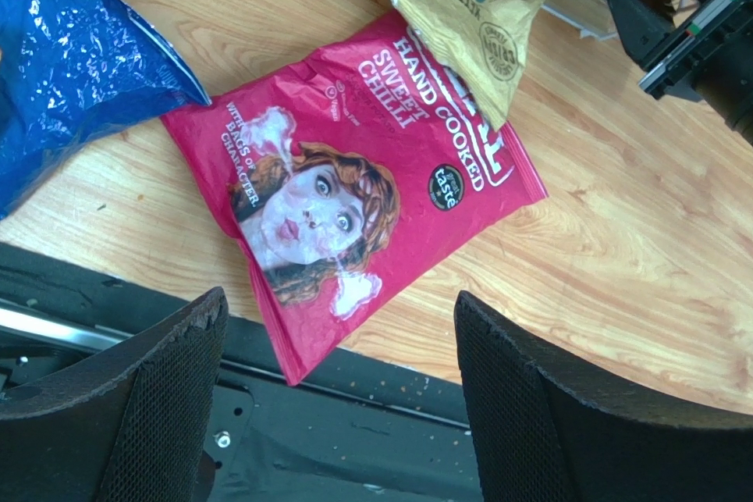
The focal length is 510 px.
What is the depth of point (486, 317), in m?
0.120
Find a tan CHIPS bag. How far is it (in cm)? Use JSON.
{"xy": [472, 26], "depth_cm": 36.2}
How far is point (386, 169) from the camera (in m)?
0.339
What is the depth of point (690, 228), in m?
0.544
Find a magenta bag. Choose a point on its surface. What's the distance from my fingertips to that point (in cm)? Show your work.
Where the fingertips would meet: at (340, 302), depth ≈ 14.9 cm
Magenta bag: at (354, 169), depth ≈ 33.3 cm
Forward = object depth - fingertip depth = 33.3 - 14.9 = 18.4 cm
Right of the fingertips ≈ 0.8 cm
Down from the fingertips ≈ -6.4 cm
Straight-line distance = sqrt(forward^2 + right^2 + down^2) = sqrt(18.4^2 + 0.8^2 + (-6.4)^2) = 19.5 cm
